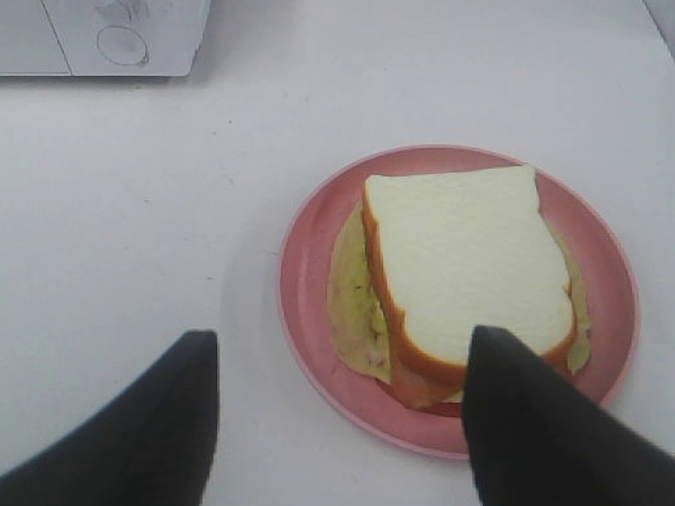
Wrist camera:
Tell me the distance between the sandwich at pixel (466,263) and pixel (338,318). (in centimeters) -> 8.3
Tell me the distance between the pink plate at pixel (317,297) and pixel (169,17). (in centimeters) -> 23.5
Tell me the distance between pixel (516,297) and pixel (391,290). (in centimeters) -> 6.5
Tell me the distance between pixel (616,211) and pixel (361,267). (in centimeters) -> 19.0
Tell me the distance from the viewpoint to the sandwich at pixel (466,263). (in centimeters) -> 36.0
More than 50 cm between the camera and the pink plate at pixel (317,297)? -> No
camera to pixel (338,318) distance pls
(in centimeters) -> 38.9
